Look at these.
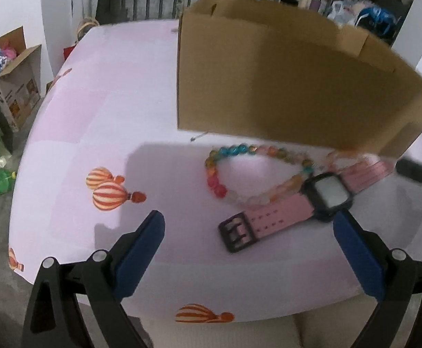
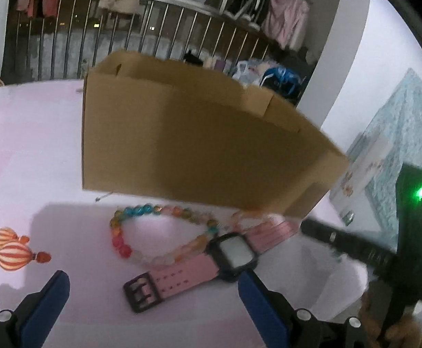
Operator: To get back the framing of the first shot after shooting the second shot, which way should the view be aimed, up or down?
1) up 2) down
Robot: 2
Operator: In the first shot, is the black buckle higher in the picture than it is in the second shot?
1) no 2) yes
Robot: 2
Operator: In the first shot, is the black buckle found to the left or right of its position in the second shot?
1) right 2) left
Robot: 1
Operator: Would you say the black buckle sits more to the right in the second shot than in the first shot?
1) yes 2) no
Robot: 2
